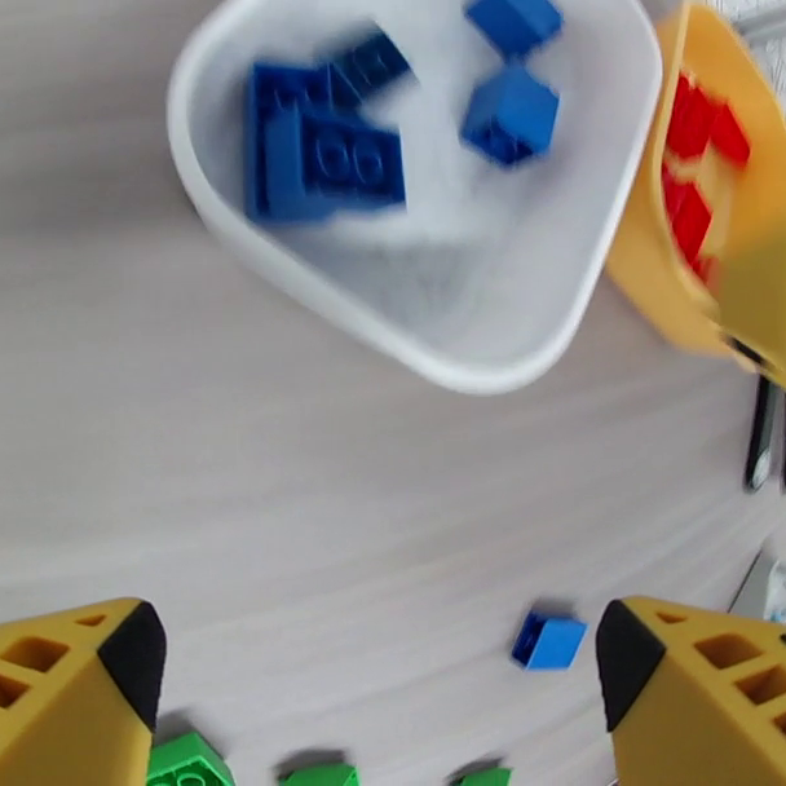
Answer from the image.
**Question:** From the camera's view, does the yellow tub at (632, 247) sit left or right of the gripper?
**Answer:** Right

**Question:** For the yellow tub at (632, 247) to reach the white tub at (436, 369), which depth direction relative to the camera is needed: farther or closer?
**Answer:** Closer

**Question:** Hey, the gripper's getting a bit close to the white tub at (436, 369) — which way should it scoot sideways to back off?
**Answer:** Left

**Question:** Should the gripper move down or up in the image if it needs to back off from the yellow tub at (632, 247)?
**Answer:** Down

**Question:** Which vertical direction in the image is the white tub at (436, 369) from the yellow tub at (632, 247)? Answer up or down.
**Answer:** Down

